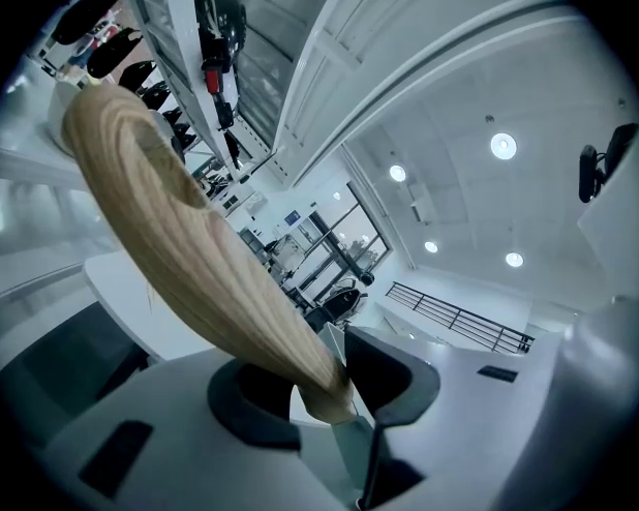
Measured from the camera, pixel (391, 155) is 4.35 m away.
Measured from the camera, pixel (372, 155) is 4.76 m away.
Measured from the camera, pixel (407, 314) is 5.15 m away.
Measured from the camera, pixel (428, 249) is 5.16 m away.
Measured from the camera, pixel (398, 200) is 5.14 m away.
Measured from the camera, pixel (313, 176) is 4.53 m away.
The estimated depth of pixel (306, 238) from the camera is 5.03 m.
